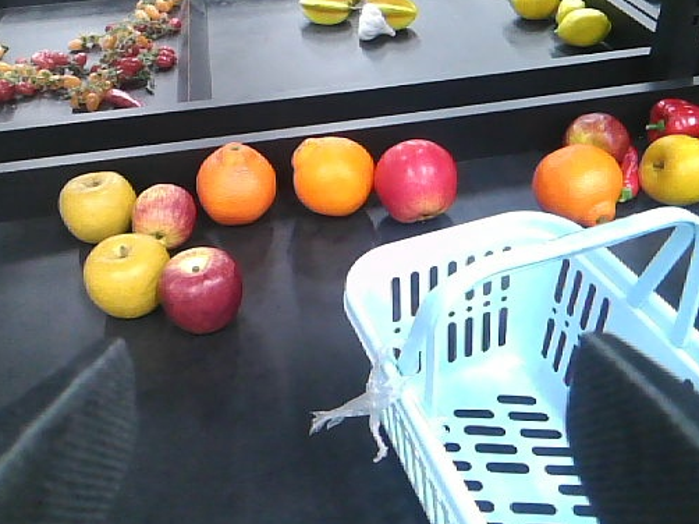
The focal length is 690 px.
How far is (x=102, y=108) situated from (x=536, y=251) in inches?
33.93

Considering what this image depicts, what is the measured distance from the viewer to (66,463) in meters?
0.096

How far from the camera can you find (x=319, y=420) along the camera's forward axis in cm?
45.2

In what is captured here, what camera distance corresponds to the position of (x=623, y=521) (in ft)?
0.345

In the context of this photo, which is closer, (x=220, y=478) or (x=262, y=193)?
(x=220, y=478)

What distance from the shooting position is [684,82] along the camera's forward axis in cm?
89.2

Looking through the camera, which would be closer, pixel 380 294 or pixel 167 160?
pixel 380 294

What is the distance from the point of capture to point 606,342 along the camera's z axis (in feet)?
0.374

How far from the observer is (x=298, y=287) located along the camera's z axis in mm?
719

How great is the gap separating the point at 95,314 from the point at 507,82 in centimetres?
61.0

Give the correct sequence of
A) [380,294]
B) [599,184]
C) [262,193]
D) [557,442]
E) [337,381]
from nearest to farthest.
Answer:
[380,294]
[557,442]
[337,381]
[599,184]
[262,193]

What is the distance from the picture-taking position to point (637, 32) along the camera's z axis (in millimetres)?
1064

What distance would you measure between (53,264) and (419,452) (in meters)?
0.531

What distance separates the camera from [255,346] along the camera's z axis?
0.657 metres

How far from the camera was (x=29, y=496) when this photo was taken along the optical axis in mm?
86

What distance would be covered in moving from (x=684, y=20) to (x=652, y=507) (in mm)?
922

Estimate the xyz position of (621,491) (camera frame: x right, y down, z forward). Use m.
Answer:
(0.040, 0.033, 0.105)

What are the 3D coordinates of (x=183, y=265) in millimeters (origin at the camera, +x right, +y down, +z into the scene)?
(-155, 3, 649)

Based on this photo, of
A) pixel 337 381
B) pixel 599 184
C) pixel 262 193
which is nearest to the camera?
pixel 337 381

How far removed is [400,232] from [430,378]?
1.312 feet

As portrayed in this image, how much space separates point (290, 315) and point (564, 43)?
77.1 centimetres

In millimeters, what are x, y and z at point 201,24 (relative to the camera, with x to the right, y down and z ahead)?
(-277, -444, 1267)

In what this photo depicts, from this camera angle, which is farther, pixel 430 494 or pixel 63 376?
pixel 430 494
